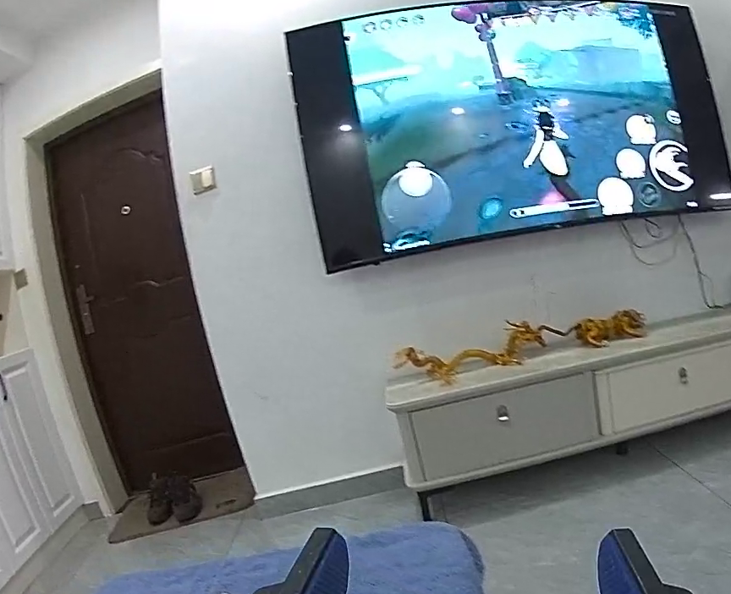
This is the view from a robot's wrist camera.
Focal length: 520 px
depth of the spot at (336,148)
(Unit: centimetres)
168.4
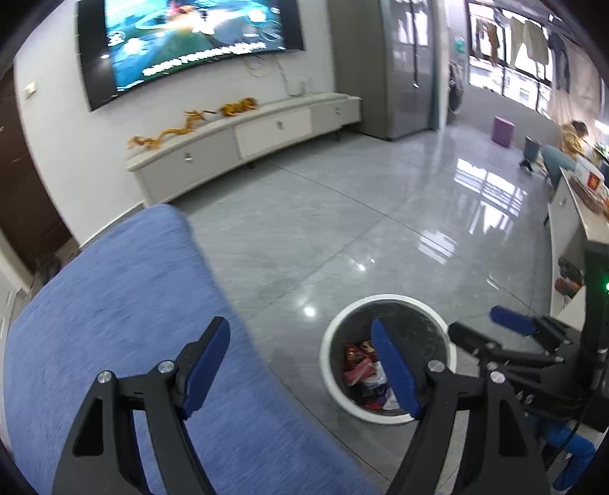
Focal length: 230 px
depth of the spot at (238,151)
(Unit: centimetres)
129.2
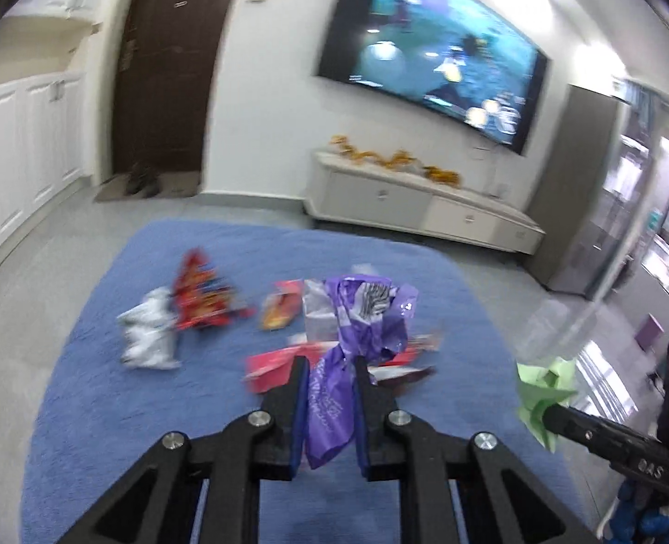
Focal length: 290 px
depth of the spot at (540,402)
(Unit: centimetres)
13.6
